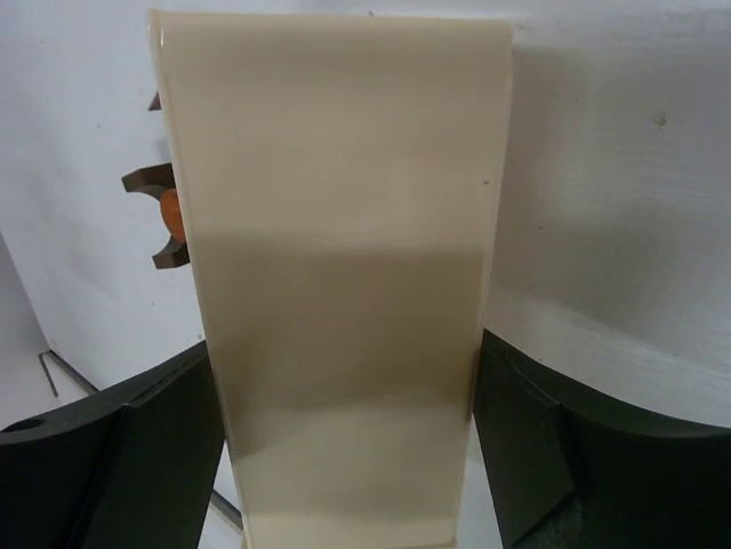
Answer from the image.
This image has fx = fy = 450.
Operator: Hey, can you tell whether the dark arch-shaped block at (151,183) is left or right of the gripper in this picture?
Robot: Left
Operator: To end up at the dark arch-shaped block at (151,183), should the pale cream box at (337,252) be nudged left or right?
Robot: Left
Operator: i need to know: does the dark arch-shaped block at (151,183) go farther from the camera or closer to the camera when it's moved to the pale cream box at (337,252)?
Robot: Closer
